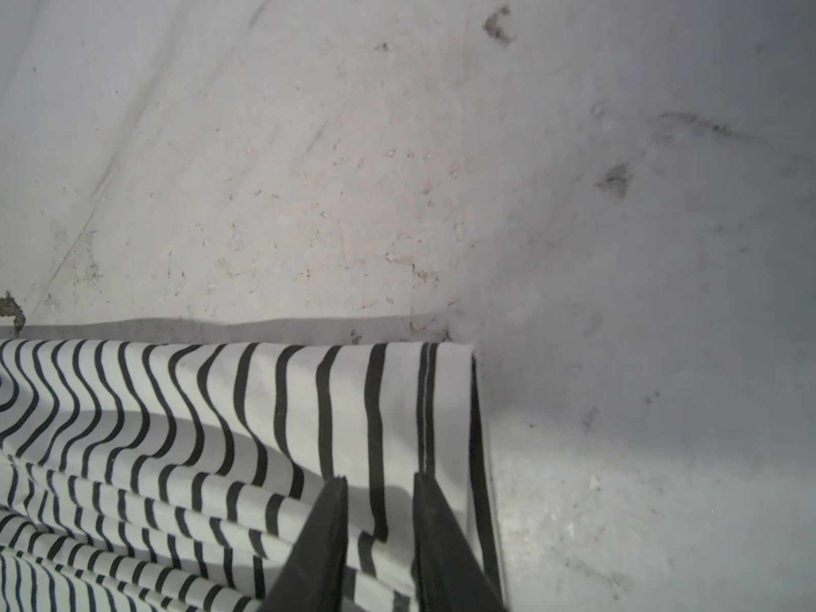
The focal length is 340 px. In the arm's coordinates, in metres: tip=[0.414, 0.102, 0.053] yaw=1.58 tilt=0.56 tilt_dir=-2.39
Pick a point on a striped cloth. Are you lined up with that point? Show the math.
Striped cloth: pixel (108, 475)
Going straight down, the gripper lands at: (392, 466)
Error right in the image ≈ -0.140 m
Error up in the image ≈ -0.032 m
Image right, in the arm's axes = (cos(yaw), sin(yaw)) = (cos(1.58), sin(1.58)) = (-0.009, 1.000)
Image up, in the arm's axes = (-sin(yaw), cos(yaw)) = (-1.000, -0.009)
Move = error right × image right + error up × image up = -0.140 × (-0.009, 1.000) + (-0.032) × (-1.000, -0.009) = (0.033, -0.140) m
Goal = tip + move = (0.414, 0.102) + (0.033, -0.140) = (0.447, -0.038) m
Distance to move = √(0.033² + (-0.140)²) = 0.144 m
Lined up (within 0.02 m)? 0.144 ≥ 0.02, so no
